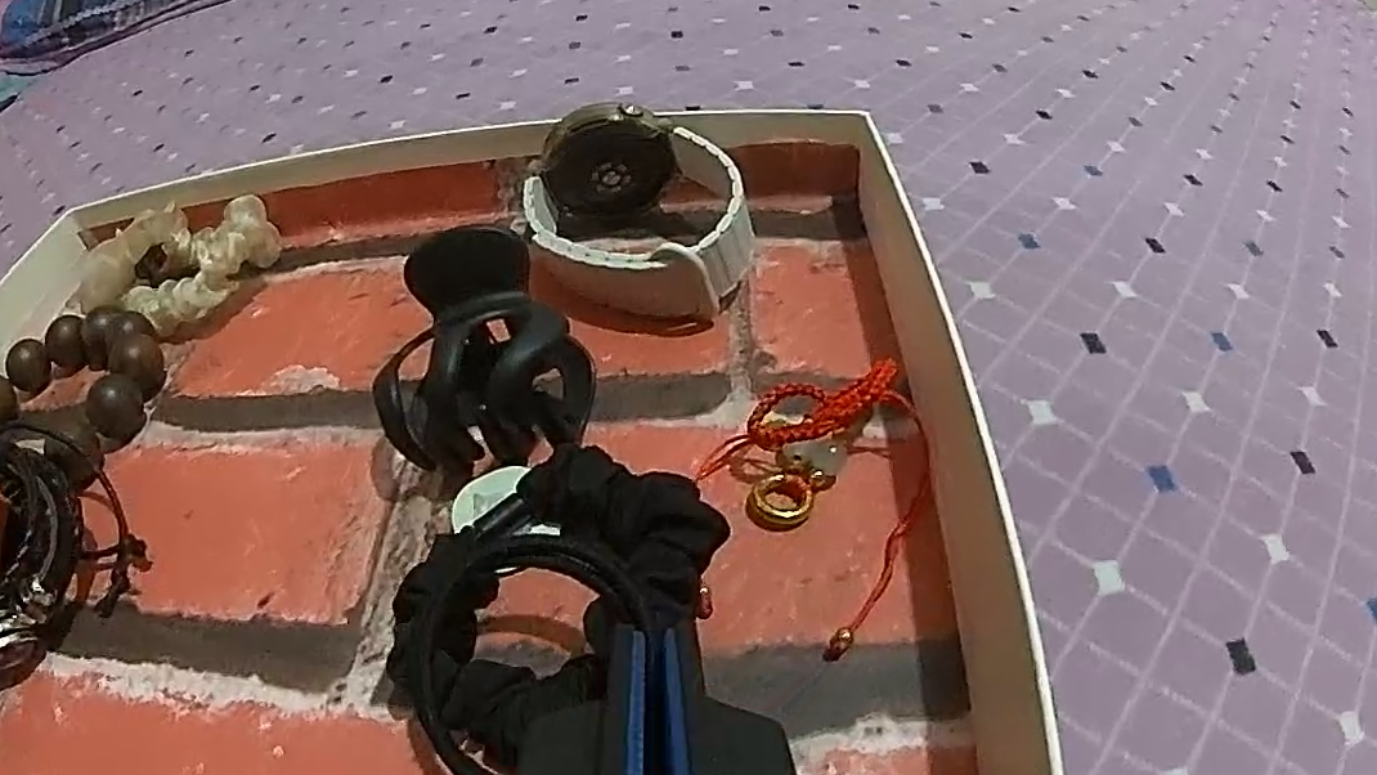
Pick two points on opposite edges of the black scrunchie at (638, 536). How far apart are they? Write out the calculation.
Physical span ≈ 6.8 cm
Edges: (414, 702), (690, 480)
Apparent span = √((690 - 414)² + (702 - 480)²) = 354 px
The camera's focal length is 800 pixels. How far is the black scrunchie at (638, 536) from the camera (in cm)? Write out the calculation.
Depth = focal length · physical span / apparent span = 800 · 6.8 / 354 = 15.4 cm
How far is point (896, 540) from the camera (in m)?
0.16
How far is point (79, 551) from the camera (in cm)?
16.7
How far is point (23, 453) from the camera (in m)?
0.17
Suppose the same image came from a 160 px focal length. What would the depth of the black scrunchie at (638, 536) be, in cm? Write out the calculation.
Depth = focal length · physical span / apparent span = 160 · 6.8 / 354 = 3.1 cm
